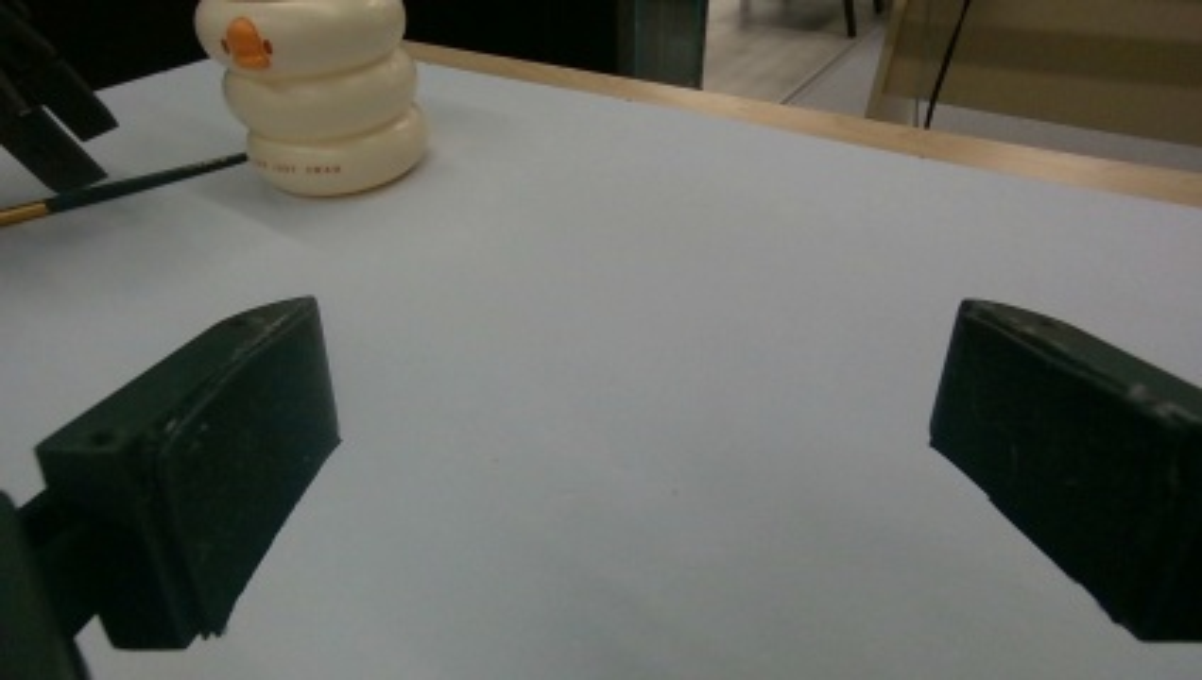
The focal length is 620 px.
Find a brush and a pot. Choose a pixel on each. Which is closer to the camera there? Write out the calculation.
Brush: at (128, 182), depth ≈ 36.5 cm
Pot: at (313, 92), depth ≈ 30.8 cm
Compare the depths: 30.8 < 36.5
Answer: pot
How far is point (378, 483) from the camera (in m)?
0.20
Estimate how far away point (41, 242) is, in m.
0.32
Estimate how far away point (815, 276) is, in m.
0.28
